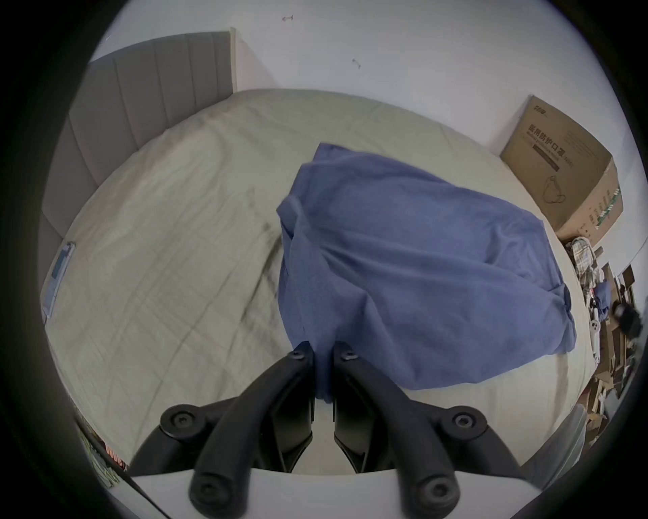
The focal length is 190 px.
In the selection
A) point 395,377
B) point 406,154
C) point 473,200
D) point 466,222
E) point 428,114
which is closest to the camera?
point 395,377

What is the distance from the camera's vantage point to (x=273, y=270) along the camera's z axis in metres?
0.166

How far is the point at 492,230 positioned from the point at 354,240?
0.825 ft

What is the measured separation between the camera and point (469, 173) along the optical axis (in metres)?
0.357

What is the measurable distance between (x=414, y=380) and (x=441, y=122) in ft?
3.605

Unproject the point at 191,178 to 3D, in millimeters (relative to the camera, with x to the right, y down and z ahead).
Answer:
(-200, -124, 226)

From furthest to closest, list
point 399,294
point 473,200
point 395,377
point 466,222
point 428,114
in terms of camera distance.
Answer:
1. point 428,114
2. point 473,200
3. point 466,222
4. point 399,294
5. point 395,377

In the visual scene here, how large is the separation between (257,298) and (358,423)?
120 millimetres

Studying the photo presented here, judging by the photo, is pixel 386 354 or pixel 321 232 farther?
pixel 321 232

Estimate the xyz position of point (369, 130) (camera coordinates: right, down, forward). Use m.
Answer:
(0.108, -0.308, 0.378)

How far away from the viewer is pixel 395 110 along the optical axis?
1.929 ft

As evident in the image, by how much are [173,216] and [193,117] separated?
1.707ft

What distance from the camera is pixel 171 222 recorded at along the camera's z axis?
181mm

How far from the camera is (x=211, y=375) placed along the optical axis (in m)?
0.112

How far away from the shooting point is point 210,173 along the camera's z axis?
0.763 ft

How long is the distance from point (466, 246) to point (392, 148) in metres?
0.247

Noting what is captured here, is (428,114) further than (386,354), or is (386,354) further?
(428,114)

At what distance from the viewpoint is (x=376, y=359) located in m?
0.137

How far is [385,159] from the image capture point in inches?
10.28

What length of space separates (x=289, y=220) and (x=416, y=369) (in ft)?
0.594

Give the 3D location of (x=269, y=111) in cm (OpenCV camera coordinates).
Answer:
(-15.0, -40.5, 40.4)

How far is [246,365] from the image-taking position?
0.122 meters

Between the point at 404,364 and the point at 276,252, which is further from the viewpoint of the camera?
the point at 276,252
